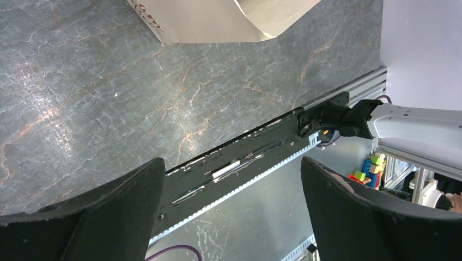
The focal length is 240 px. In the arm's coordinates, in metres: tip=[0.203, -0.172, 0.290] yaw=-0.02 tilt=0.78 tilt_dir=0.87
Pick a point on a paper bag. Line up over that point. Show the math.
Paper bag: pixel (183, 21)
Going straight down, the gripper lands at: (140, 98)
Error right in the picture ≈ 0.024 m
Error up in the picture ≈ 0.098 m
Picture right, in the arm's axes = (cos(yaw), sin(yaw)) = (cos(-0.02), sin(-0.02)) = (1.000, -0.020)
Picture up, in the arm's axes = (-sin(yaw), cos(yaw)) = (0.020, 1.000)
Move = error right * picture right + error up * picture up = 0.024 * (1.000, -0.020) + 0.098 * (0.020, 1.000) = (0.026, 0.098) m
Goal = tip + move = (0.203, -0.172) + (0.026, 0.098) = (0.229, -0.074) m
Length of the move = sqrt(0.026^2 + 0.098^2) = 0.101 m
Already lined up (within 0.02 m)? 0.101 >= 0.02, so no
